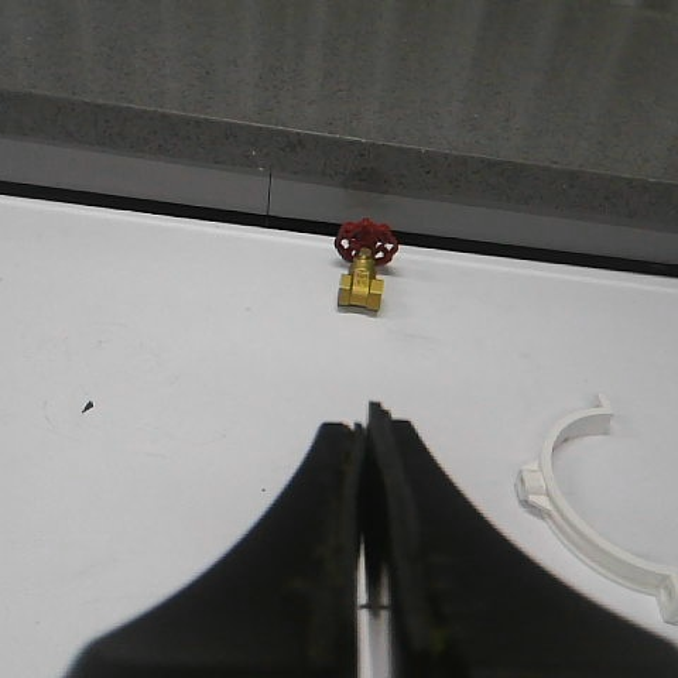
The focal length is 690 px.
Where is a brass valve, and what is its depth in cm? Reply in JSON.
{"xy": [359, 286], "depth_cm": 53.1}
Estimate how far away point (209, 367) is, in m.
0.469
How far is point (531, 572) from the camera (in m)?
0.074
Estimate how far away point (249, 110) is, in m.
0.574
